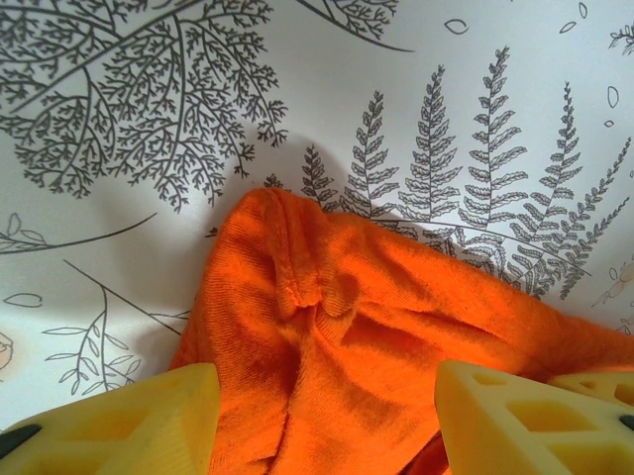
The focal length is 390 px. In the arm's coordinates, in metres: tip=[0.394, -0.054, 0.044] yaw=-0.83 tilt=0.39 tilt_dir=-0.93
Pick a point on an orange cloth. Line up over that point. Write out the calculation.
Orange cloth: at (327, 319)
Going straight down, the gripper lands at: (314, 353)
Error right in the image ≈ 0.004 m
Error up in the image ≈ 0.010 m
Image right, in the arm's axes = (cos(yaw), sin(yaw)) = (cos(-0.83), sin(-0.83)) = (0.675, -0.738)
Image up, in the arm's axes = (-sin(yaw), cos(yaw)) = (0.738, 0.675)
Move = error right × image right + error up × image up = 0.004 × (0.675, -0.738) + 0.010 × (0.738, 0.675) = (0.010, 0.004) m
New position = tip + move = (0.394, -0.054) + (0.010, 0.004) = (0.404, -0.050) m
Length of the move = √(0.010² + 0.004²) = 0.011 m
Already lined up (within 0.02 m)? 0.011 < 0.02, so yes
